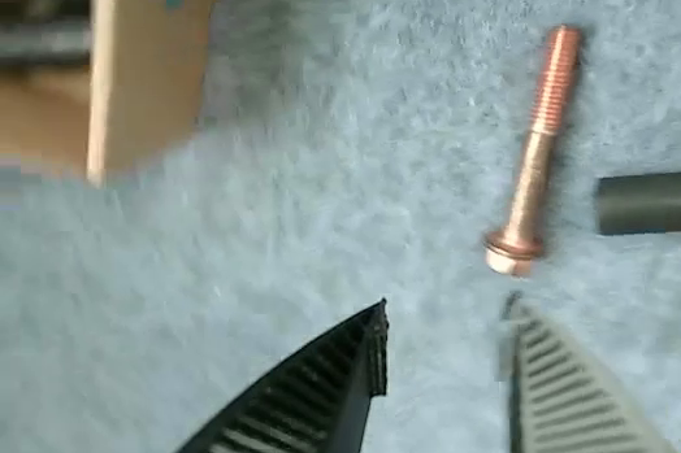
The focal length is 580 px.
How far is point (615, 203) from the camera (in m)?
0.172
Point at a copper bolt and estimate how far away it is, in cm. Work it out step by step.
Location: (512, 247)
Opposite edges: (509, 273), (551, 34)
Size in pixels = √((551 - 509)² + (273 - 34)²) = 243 px
True size ≈ 7.4 cm
Depth = focal length · true size / size in pixels = 580 · 7.4 / 243 = 17.7 cm
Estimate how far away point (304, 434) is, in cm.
9.2
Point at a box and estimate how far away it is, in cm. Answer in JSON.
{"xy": [105, 114], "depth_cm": 14.3}
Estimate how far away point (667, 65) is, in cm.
16.8
